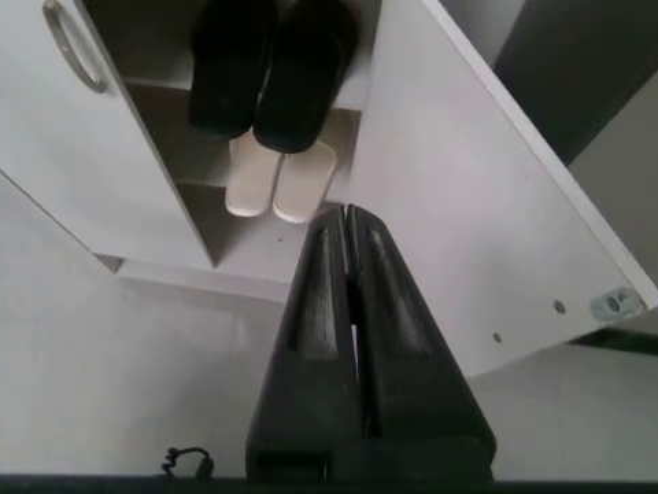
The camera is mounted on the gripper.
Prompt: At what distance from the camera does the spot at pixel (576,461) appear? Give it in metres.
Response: About 1.050 m

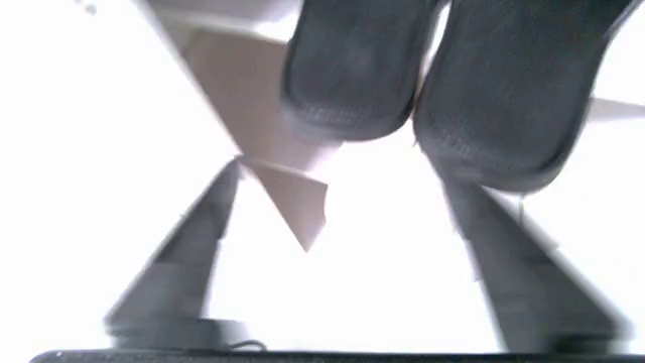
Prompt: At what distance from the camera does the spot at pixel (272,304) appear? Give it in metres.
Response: About 0.741 m

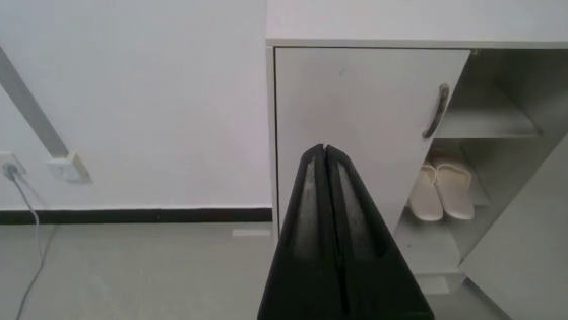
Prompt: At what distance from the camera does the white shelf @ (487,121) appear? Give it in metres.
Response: About 0.711 m

